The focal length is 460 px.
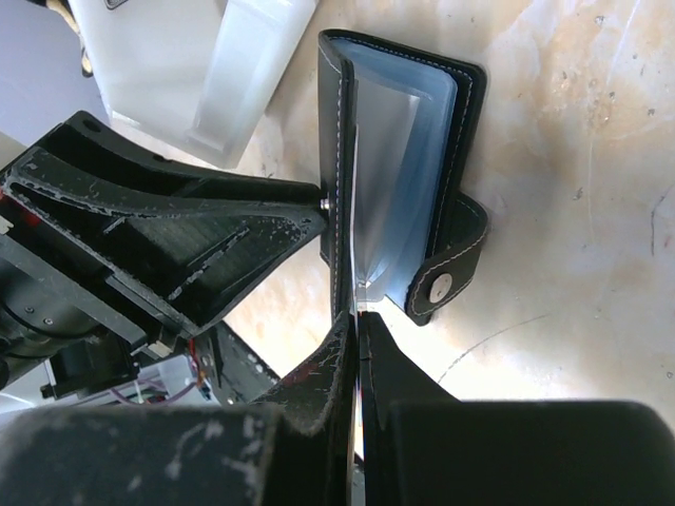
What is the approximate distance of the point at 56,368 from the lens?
0.446m

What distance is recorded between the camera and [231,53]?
0.190 meters

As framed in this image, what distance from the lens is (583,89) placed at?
0.114 m

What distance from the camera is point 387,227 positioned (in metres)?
0.162

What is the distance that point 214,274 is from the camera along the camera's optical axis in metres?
0.215

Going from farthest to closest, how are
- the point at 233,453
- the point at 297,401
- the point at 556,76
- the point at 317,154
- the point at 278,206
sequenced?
the point at 317,154 → the point at 278,206 → the point at 556,76 → the point at 297,401 → the point at 233,453

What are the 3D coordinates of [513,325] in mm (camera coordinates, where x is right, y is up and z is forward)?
(61, -25, 154)

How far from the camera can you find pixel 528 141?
0.132 meters

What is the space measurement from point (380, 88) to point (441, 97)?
0.021m

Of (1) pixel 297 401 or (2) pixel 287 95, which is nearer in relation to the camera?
(1) pixel 297 401

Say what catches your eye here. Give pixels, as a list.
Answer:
- clear inner sleeves (391,179)

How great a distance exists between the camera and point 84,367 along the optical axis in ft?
1.498

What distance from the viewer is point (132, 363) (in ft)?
1.582

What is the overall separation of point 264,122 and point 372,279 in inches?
5.86

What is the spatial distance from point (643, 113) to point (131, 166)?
203mm

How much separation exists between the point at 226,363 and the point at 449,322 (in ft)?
1.142

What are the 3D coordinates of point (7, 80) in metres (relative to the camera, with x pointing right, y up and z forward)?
(-0.437, 0.230, 0.640)

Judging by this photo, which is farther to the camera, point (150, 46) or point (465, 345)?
point (150, 46)
